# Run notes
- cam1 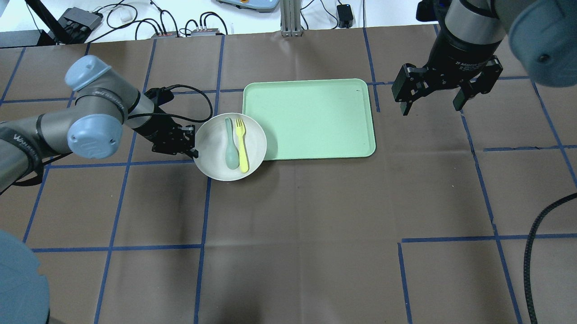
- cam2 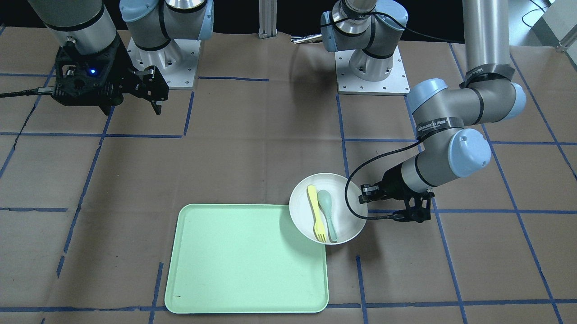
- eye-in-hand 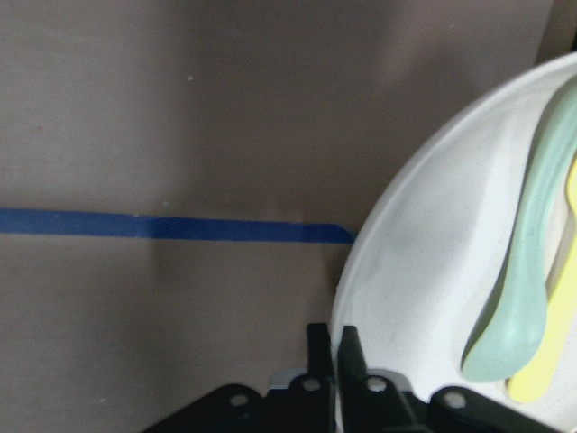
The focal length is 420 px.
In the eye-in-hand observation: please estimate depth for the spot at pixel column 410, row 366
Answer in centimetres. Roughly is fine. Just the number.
19
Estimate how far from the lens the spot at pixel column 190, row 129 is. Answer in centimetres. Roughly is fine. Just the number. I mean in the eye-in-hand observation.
18
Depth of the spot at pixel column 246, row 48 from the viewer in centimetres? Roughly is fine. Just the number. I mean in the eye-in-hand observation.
17
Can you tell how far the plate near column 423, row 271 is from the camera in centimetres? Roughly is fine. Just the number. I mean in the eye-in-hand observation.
18
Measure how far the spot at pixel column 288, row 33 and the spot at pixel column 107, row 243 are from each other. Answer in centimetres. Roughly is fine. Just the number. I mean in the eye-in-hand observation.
12
